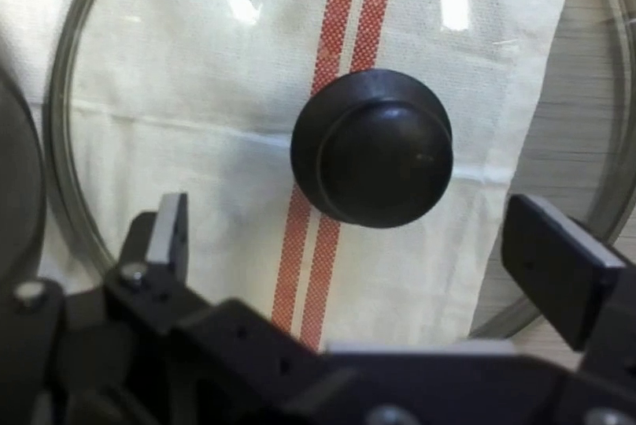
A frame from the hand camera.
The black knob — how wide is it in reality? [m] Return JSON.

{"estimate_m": 0.054}

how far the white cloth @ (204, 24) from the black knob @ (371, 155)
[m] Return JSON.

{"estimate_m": 0.089}

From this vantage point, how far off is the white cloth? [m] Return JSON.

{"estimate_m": 0.232}

